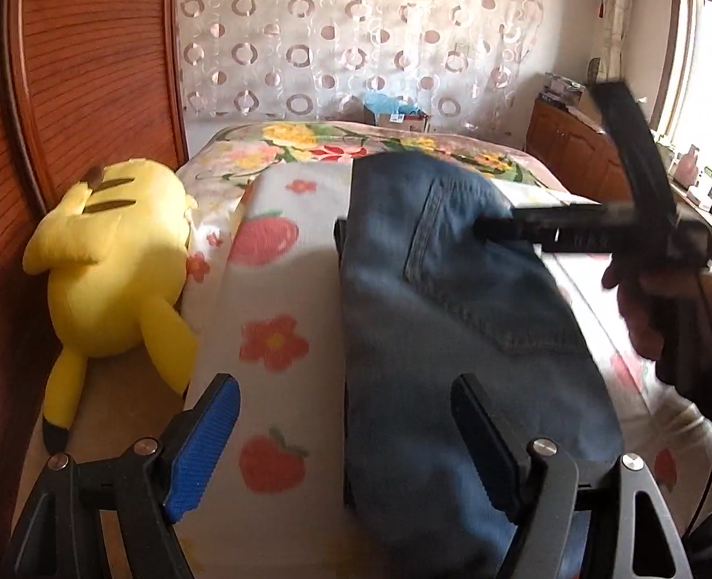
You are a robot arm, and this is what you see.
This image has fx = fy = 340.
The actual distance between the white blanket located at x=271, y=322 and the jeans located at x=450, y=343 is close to 0.11 m.
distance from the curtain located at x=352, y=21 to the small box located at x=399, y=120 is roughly 0.67 m
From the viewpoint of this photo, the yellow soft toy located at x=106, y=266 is 0.32 m away.
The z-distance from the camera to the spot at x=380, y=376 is 0.14 m.
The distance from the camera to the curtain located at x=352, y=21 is 1.46 m.
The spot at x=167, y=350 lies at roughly 0.34 m from the camera.
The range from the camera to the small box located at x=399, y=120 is 1.72 m.
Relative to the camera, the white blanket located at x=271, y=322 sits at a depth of 0.21 m.
